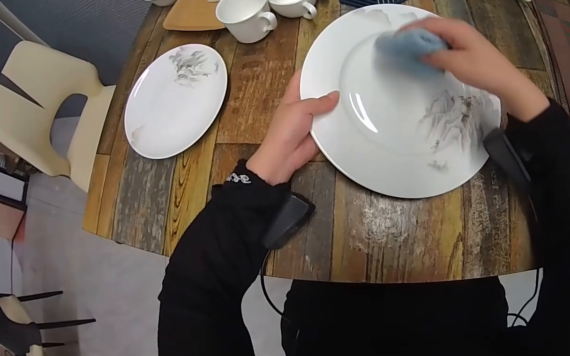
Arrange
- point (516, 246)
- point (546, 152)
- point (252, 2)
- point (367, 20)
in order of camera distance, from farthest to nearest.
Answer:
1. point (252, 2)
2. point (367, 20)
3. point (516, 246)
4. point (546, 152)

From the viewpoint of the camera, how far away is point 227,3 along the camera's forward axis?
1.203 ft

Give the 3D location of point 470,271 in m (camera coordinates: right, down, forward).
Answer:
(0.206, 0.115, 0.268)

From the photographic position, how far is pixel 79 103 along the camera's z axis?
929 mm

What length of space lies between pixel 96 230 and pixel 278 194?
0.35 metres

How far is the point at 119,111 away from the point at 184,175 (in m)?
0.21

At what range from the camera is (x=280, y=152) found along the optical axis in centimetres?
30.1

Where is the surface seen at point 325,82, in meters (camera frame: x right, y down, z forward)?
(0.047, -0.112, 0.324)

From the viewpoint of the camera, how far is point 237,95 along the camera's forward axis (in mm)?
399

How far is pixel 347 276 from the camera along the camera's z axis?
30.5 centimetres

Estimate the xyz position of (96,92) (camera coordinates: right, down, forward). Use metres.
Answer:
(-0.792, -0.320, 0.977)

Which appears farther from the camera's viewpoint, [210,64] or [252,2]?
[210,64]

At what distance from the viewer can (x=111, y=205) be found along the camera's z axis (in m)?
0.41

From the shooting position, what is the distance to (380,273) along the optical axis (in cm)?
29.8

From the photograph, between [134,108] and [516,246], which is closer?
[516,246]

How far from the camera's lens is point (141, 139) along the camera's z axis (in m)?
0.41

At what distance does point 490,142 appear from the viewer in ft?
0.79

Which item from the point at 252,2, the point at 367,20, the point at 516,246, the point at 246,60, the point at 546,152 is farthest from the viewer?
the point at 246,60

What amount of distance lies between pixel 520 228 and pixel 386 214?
0.571 ft

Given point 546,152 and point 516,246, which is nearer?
point 546,152

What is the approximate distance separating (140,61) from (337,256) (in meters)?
0.49

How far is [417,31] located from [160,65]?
411mm

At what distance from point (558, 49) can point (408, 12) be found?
0.27 meters
